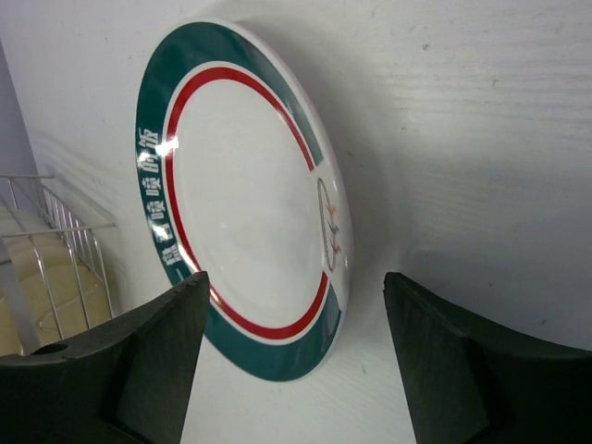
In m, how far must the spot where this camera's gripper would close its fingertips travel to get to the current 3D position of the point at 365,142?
0.064

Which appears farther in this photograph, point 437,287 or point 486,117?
point 437,287

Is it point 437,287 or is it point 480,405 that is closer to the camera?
point 480,405

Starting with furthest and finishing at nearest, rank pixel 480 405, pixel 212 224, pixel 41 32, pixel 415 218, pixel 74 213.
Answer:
pixel 74 213 → pixel 41 32 → pixel 212 224 → pixel 415 218 → pixel 480 405

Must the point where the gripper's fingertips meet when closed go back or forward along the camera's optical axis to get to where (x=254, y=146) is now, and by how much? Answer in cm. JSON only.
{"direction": "forward", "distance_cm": 4.4}

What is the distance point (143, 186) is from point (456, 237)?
0.700ft

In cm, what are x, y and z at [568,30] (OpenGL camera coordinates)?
(7.3, 5.3, -9.8)

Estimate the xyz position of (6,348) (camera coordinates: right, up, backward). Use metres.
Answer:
(-0.294, -0.124, -0.360)

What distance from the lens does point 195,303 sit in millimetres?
129

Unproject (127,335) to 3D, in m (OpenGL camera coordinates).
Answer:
(-0.040, -0.026, -0.084)

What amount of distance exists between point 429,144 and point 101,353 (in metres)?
0.120

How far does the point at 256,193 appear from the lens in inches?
7.80

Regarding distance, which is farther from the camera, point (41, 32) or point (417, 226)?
point (41, 32)

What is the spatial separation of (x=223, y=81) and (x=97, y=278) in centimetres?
36.4

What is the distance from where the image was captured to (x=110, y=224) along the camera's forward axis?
0.410m

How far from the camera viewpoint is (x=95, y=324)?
446mm

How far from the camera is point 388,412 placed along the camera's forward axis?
0.605 ft

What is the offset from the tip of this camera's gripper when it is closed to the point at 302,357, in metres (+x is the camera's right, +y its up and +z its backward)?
(0.003, -0.044, -0.035)

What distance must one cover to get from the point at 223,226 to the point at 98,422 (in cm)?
15.8

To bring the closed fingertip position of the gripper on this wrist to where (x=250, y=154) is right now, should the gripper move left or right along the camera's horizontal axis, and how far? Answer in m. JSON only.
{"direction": "left", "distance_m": 0.025}

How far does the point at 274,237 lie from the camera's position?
197 mm

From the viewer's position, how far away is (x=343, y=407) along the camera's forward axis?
0.209 meters

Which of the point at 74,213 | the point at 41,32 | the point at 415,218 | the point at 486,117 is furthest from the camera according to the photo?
the point at 74,213

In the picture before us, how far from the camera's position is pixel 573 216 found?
0.108 m

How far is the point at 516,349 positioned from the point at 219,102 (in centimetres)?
18.1

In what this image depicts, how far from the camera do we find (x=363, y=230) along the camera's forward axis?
165 mm

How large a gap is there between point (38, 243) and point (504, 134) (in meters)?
0.497
